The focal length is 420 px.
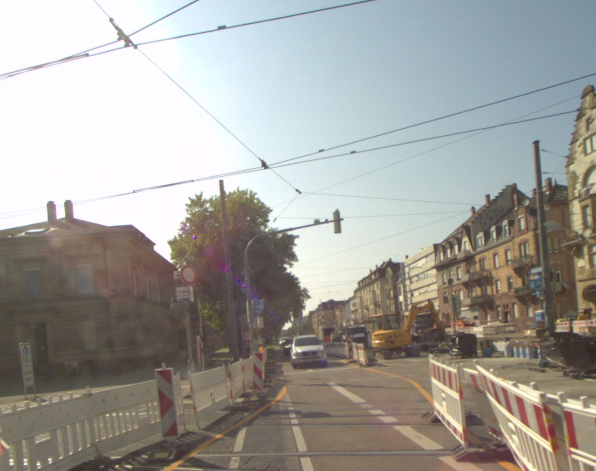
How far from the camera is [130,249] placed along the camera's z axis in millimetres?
31677

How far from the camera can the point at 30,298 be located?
29.2 metres

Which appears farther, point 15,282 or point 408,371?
point 15,282

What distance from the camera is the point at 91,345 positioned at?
28712 mm

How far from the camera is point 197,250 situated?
1557 inches

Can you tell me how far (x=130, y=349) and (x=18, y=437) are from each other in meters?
26.4

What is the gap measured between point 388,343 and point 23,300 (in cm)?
2494

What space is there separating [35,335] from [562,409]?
108 feet

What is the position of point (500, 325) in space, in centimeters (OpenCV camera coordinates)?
(2432, 1083, 5012)

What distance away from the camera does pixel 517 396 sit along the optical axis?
33.1ft

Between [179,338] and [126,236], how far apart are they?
54.7 ft

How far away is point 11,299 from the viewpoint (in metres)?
29.0

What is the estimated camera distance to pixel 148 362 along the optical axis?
31.3m

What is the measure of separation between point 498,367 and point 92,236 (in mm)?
26491

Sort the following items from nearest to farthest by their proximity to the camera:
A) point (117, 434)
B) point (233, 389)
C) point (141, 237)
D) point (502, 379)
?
point (117, 434), point (233, 389), point (502, 379), point (141, 237)

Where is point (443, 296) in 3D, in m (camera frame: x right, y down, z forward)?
(25.46, 10.88, 74.23)

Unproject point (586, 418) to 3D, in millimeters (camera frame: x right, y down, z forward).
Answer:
(5314, 3325, 7300)

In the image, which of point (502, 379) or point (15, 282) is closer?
point (502, 379)

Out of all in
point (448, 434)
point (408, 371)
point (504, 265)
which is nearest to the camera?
point (448, 434)

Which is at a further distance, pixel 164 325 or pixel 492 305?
pixel 492 305

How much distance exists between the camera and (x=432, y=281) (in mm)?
78657

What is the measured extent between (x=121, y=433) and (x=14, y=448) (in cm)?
212

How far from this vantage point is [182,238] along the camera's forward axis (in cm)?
4625
